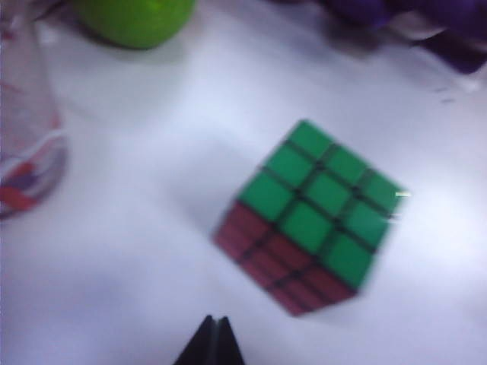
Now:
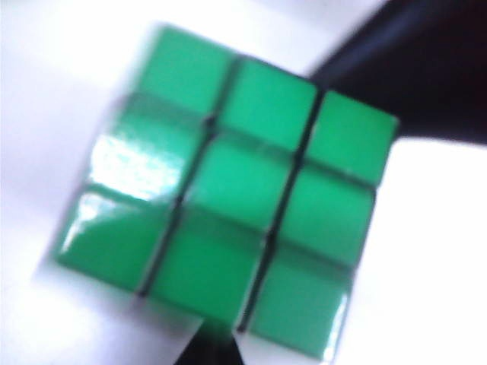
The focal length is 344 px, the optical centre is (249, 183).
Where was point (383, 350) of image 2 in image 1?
[394, 276]
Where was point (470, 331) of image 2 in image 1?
[454, 277]
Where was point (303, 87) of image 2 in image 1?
moved
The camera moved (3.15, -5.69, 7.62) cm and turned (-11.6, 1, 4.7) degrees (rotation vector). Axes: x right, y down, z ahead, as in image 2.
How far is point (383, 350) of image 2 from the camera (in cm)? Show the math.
Match in image 1: (394, 276)
Lens distortion: small
Without the rotation = (394, 276) rotated by (11.6, -1, -4.7) degrees = (387, 193)
Shift in y = 193 − 350 = -157 px
Pixels from centre = 193 − 183 = 10 px
Depth = (focal length × move down − pixels from centre × move ahead) / shift = (344 × (-5.69) − 10 × 7.62) / (-157) = (-1957.36 − 76.2) / (-157) = -2033.56 / (-157) = 13.0 cm
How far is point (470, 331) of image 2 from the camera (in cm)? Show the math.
Match in image 1: (454, 277)
Lens distortion: small
Without the rotation = (454, 277) rotated by (11.6, -1, -4.7) degrees = (444, 189)
Shift in y = 189 − 331 = -142 px
Pixels from centre = 189 − 183 = 6 px
Depth = (focal length × move down − pixels from centre × move ahead) / shift = (344 × (-5.69) − 6 × 7.62) / (-142) = (-1957.36 − 45.72) / (-142) = -2003.08 / (-142) = 14.1 cm
